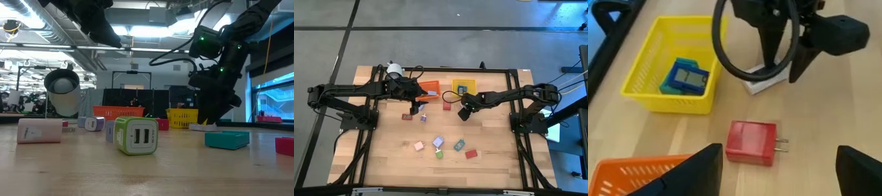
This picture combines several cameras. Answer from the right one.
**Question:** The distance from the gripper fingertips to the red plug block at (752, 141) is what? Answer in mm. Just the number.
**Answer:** 214

